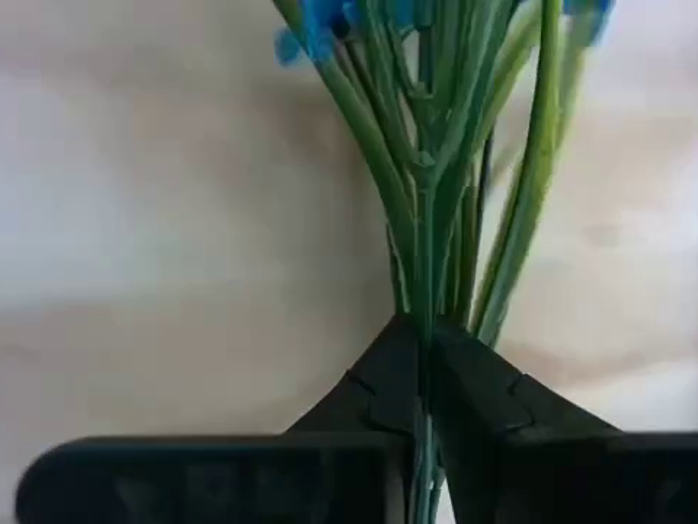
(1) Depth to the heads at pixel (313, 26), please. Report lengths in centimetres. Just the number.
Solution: 10.0
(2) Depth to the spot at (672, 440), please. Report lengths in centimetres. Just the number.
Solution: 3.3
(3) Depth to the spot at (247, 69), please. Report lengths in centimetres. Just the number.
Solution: 10.7
